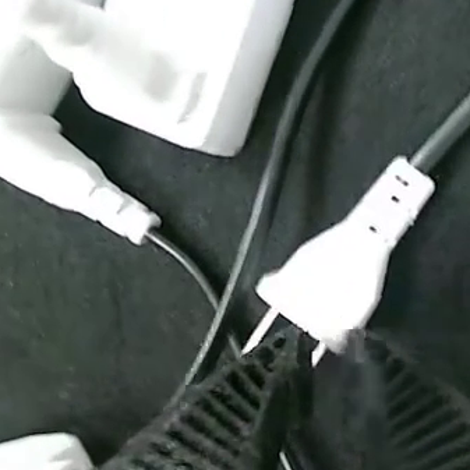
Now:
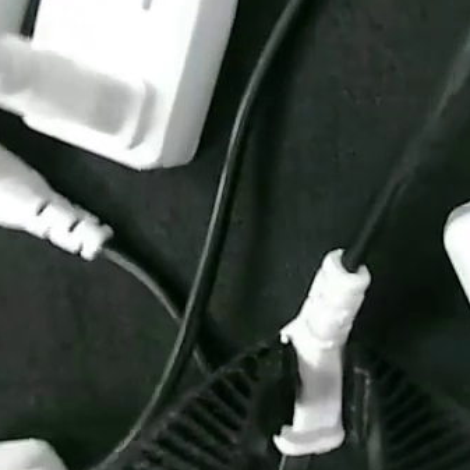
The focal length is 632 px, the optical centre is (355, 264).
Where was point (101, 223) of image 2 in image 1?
[148, 211]
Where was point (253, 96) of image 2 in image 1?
[302, 87]
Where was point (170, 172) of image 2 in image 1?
[219, 162]
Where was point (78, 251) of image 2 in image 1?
[126, 236]
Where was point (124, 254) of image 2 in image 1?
[170, 241]
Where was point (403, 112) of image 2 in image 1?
[449, 103]
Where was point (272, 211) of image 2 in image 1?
[314, 203]
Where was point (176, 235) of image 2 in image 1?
[219, 226]
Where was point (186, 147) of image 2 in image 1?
[234, 131]
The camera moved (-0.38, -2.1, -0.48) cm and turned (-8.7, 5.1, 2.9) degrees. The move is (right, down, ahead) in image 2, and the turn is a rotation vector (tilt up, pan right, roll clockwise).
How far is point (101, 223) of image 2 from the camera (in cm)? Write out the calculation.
In image 1: (148, 211)
Lens distortion: small
Corrected for the turn = (148, 211) rotated by (8.7, -5.1, -2.9) degrees = (73, 121)
Disparity in y = 121 - 223 = -102 px
Pixels from centre = 121 - 264 = -143 px
Depth = (focal length * move down - pixels from centre * move ahead) / disparity = (632 * (-2.1) - (-143) * (-0.48)) / (-102) = (-1327.2 - 68.64) / (-102) = -1395.84 / (-102) = 13.7 cm
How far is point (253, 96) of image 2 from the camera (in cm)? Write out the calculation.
In image 1: (302, 87)
Lens distortion: small
Corrected for the turn = (302, 87) rotated by (8.7, -5.1, -2.9) degrees = (228, -20)
Disparity in y = -20 - 96 = -116 px
Pixels from centre = -20 - 264 = -284 px
Depth = (focal length * move down - pixels from centre * move ahead) / disparity = (632 * (-2.1) - (-284) * (-0.48)) / (-116) = (-1327.2 - 136.32) / (-116) = -1463.52 / (-116) = 12.6 cm
